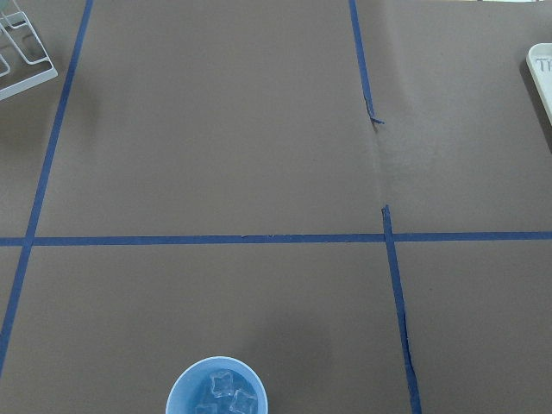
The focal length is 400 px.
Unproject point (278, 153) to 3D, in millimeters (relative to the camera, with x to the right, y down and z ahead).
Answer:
(2, -69, 498)

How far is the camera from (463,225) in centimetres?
46.6

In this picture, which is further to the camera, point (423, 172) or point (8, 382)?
point (423, 172)

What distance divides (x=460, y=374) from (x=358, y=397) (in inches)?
4.15

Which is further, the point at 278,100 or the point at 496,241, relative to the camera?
the point at 278,100

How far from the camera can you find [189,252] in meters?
0.441

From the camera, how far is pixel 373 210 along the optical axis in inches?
18.51

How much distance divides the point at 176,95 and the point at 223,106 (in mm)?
66

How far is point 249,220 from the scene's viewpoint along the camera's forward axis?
0.459 meters

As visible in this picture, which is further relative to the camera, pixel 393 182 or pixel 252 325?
pixel 393 182

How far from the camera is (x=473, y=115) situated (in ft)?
1.757

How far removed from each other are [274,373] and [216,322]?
0.251 feet

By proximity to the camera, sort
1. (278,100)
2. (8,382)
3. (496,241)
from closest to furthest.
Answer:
1. (8,382)
2. (496,241)
3. (278,100)

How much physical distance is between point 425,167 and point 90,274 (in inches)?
16.07

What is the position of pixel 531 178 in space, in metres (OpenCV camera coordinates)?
(0.317, -0.039, 0.497)

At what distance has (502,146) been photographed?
51.6 cm

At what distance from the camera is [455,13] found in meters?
0.617

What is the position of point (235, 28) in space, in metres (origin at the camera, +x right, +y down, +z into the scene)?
(-0.061, -0.265, 0.587)

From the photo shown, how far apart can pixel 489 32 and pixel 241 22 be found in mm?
374

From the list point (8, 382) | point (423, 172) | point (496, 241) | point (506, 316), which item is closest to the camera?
point (8, 382)

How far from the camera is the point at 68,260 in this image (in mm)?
432

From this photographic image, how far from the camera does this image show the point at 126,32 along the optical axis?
57.5 cm

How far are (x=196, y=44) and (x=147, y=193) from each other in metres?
0.241
